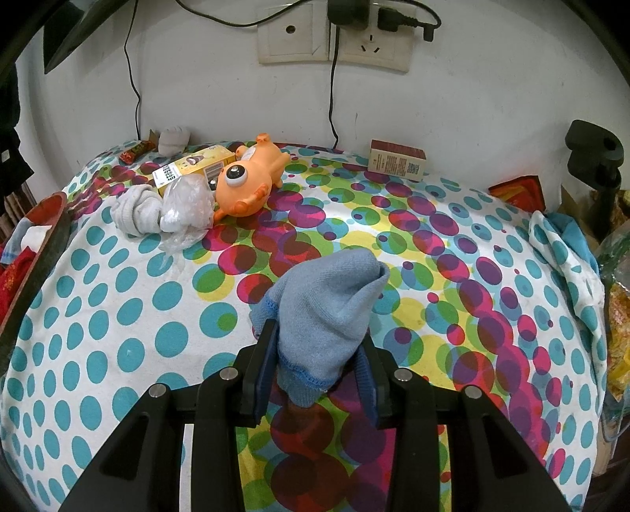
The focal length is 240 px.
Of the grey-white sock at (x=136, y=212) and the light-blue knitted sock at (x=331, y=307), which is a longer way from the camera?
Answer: The grey-white sock
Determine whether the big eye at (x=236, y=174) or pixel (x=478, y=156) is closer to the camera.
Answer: The big eye at (x=236, y=174)
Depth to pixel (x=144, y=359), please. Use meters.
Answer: About 0.167 meters
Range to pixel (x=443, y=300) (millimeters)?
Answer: About 224 millimeters
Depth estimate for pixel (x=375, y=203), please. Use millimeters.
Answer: About 324 millimeters
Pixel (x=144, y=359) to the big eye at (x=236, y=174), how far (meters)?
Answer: About 0.221 meters
